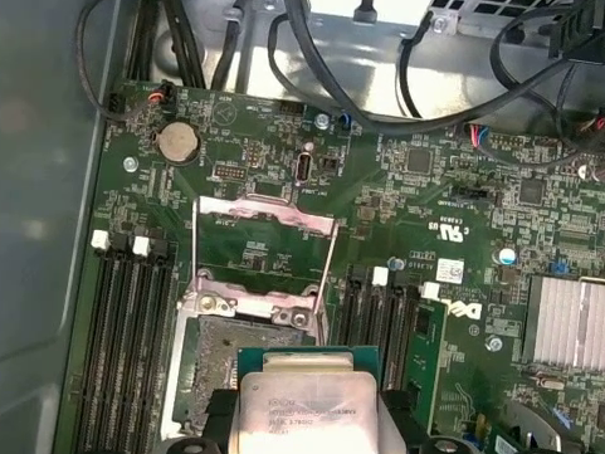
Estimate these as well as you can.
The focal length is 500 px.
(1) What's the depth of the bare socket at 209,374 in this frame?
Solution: about 24.7 centimeters
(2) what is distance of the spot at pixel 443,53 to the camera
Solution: about 27.2 centimeters
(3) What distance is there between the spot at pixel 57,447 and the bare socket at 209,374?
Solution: about 8.6 centimeters
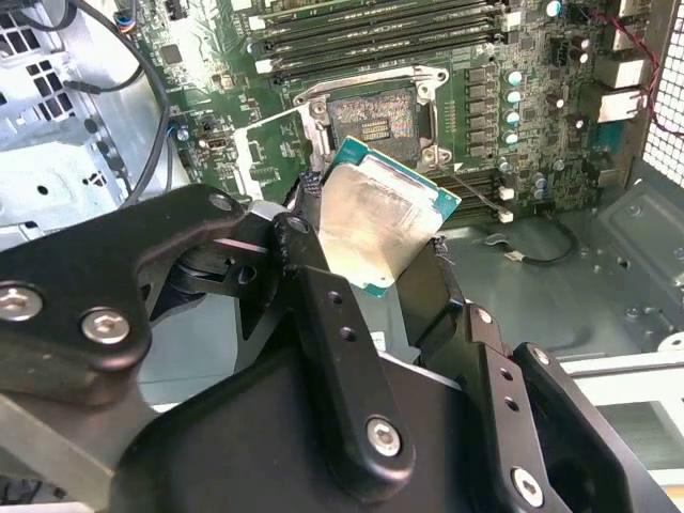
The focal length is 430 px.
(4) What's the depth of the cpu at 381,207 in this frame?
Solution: about 14.2 centimeters
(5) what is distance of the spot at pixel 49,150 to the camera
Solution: about 22.1 centimeters
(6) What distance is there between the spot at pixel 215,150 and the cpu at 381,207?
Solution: about 20.3 centimeters
